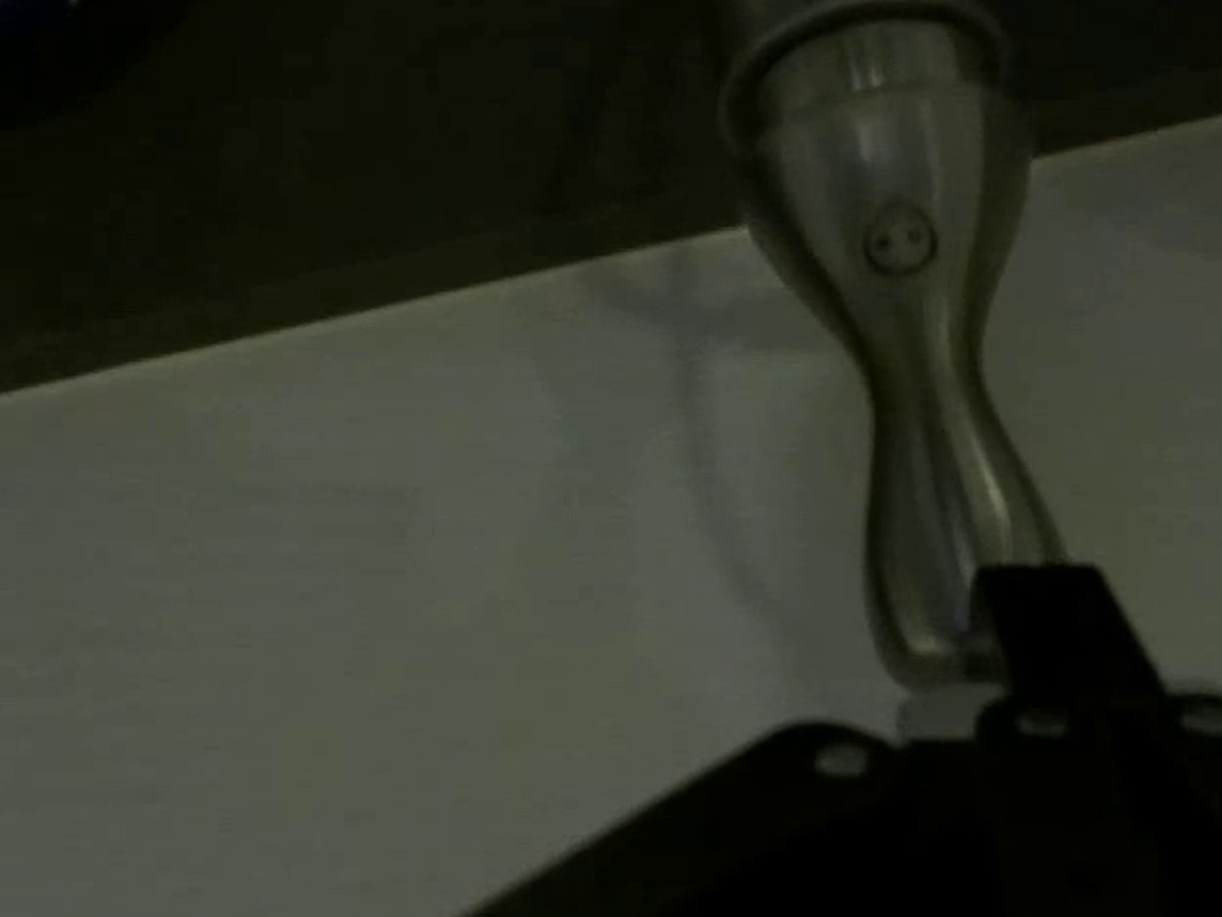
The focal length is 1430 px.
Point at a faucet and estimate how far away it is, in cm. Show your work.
Location: (872, 128)
Endpoints: (771, 260), (1016, 220)
Apparent size = √((1016 − 771)² + (260 − 220)²) = 248 px
Real size ≈ 3.9 cm
Depth = focal length × real size ÷ apparent size = 1430 × 3.9 ÷ 248 = 22.5 cm
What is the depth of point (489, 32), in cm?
35.2
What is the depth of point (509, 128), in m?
0.350
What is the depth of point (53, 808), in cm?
35.4
